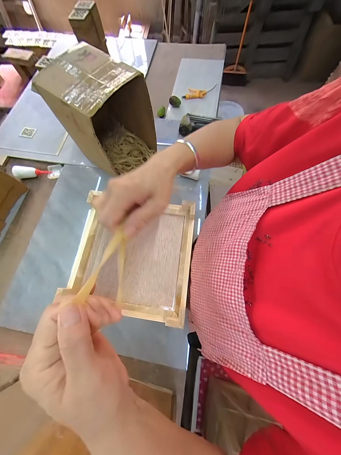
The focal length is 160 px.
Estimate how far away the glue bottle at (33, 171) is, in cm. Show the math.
Edges: (11, 169), (50, 173)
Actual span across the view: about 21.4 cm
Span in the image = sqrt((50 - 11)^2 + (173 - 169)^2) = 39 px
Depth = focal length * actual span / span in the image = 160 * 21.4 / 39 = 87.8 cm
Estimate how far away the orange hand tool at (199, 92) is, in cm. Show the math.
Edges: (181, 98), (216, 84)
Actual span across the view: about 24.1 cm
Span in the image = sqrt((216 - 181)^2 + (98 - 84)^2) = 38 px
Depth = focal length * actual span / span in the image = 160 * 24.1 / 38 = 101.5 cm
